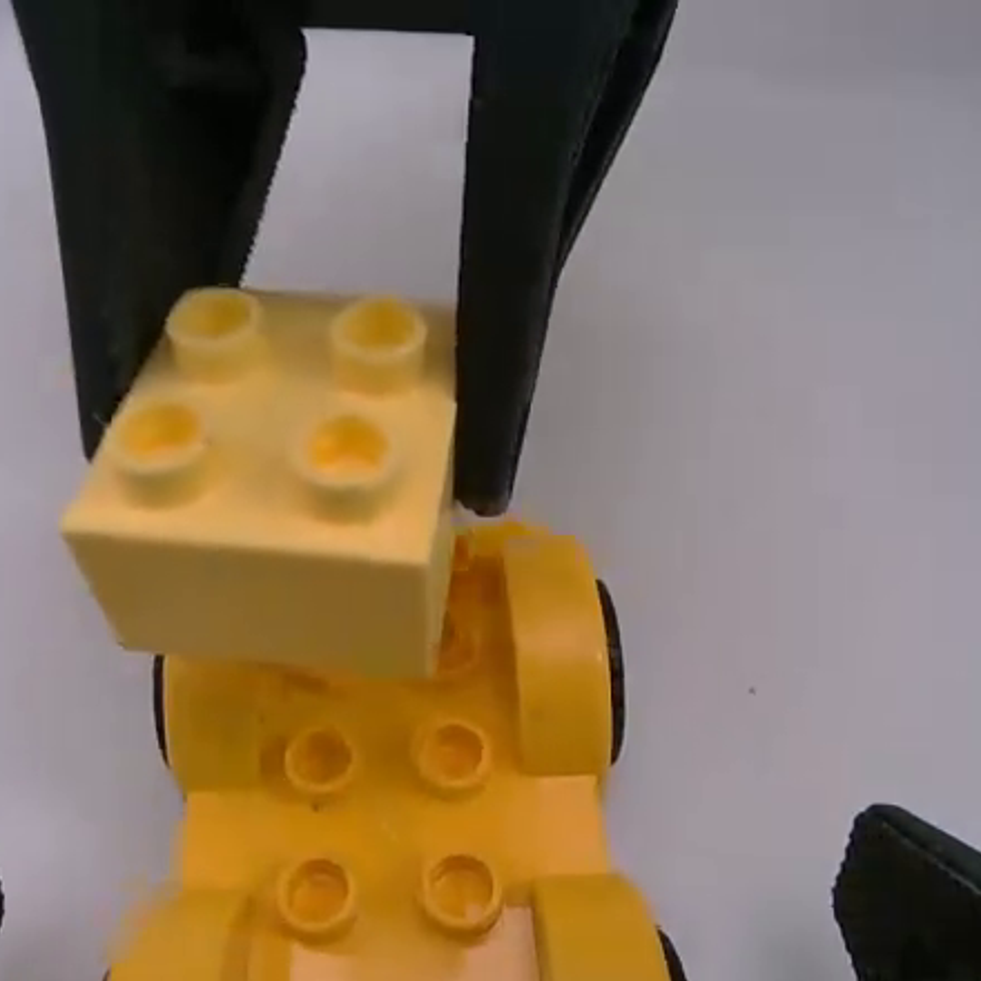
Relative to the gripper's current aim, how far over and up or down is the yellow block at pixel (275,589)?
=> Before approaching the yellow block, the arm must first move 0.5 inches to the left and 1.4 inches up.
